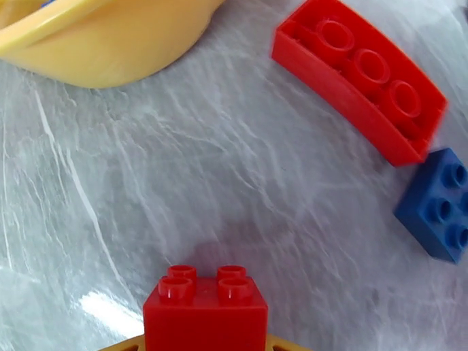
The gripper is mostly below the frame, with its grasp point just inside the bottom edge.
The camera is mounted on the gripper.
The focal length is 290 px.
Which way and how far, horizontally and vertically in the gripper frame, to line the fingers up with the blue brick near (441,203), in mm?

Right 80 mm, then up 52 mm.

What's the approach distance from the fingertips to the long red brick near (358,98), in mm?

About 25 mm.

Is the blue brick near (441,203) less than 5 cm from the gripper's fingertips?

No.

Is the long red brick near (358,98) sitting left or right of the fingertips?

Right.

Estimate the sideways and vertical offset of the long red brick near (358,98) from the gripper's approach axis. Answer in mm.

Right 47 mm, then up 80 mm.

